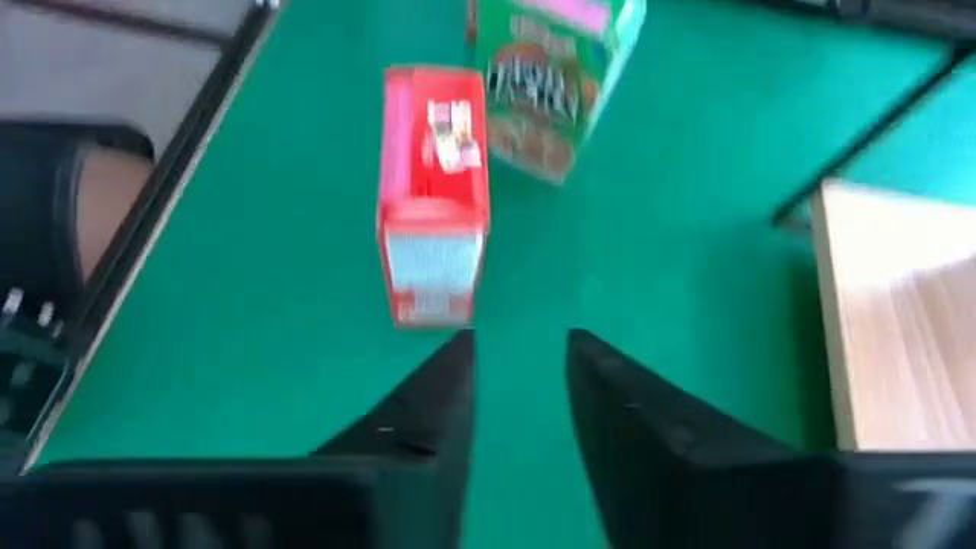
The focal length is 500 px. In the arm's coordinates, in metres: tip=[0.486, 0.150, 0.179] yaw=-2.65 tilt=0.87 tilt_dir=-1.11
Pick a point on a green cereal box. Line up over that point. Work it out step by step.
Green cereal box: at (551, 61)
Going straight down, the gripper lands at: (491, 469)
Offset right in the image ≈ 0.024 m
Offset up in the image ≈ 0.179 m
Image right, in the arm's axes = (cos(yaw), sin(yaw)) = (cos(-2.65), sin(-2.65)) = (-0.882, -0.472)
Image up, in the arm's axes = (-sin(yaw), cos(yaw)) = (0.472, -0.882)
Move = offset right * image right + offset up * image up = 0.024 * (-0.882, -0.472) + 0.179 * (0.472, -0.882) = (0.063, -0.169) m
New position = tip + move = (0.486, 0.150) + (0.063, -0.169) = (0.549, -0.019) m
Length of the move = sqrt(0.063^2 + (-0.169)^2) = 0.180 m
Lined up before moving (within 0.02 m)? 0.180 >= 0.02, so no
